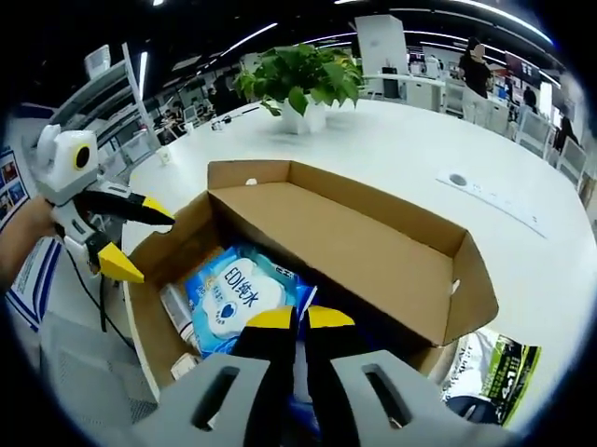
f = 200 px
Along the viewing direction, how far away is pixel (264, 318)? Approximately 89 millimetres.
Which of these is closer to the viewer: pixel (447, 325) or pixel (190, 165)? Pixel (447, 325).
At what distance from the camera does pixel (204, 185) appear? Approximately 459 millimetres.
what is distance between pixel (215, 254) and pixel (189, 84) Approximately 6743 millimetres.
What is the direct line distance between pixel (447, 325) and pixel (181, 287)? Approximately 300 millimetres.
